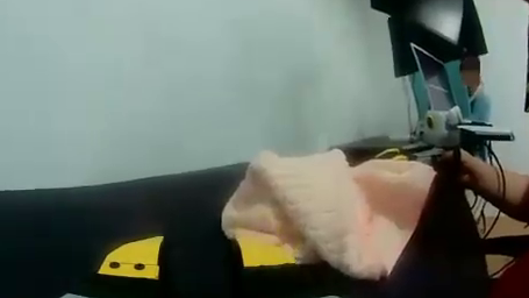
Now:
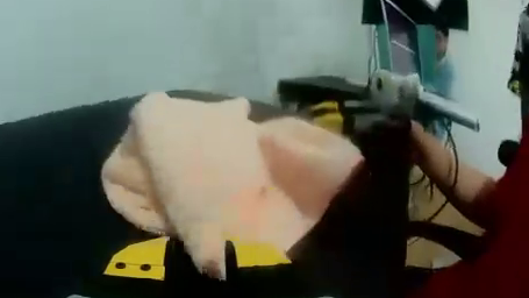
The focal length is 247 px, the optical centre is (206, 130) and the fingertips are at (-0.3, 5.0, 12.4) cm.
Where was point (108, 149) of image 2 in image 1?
[223, 203]
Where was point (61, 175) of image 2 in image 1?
[182, 226]
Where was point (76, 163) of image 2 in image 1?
[194, 216]
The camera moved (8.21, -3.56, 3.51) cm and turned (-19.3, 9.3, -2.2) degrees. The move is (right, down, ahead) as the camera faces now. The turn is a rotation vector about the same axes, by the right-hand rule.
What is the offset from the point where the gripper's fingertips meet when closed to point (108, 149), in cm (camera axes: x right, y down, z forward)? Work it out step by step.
In image 1: (223, 203)
Lens distortion: too large to triangulate
Depth ≈ 32.9 cm
Right of the camera ≈ -13.9 cm
Down from the camera ≈ 2.8 cm
Offset = (right, down, depth) - fingertips = (-13.9, 2.8, 32.9) - (-0.3, 5.0, 12.4) = (-13.6, -2.2, 20.5) cm
Between the fingers? no
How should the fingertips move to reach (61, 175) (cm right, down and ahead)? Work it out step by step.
In image 1: (182, 226)
Lens distortion: too large to triangulate
Depth ≈ 25.6 cm
Right of the camera ≈ -17.6 cm
Down from the camera ≈ 5.4 cm
Offset = (right, down, depth) - fingertips = (-17.6, 5.4, 25.6) - (-0.3, 5.0, 12.4) = (-17.3, 0.4, 13.2) cm
Between the fingers? no
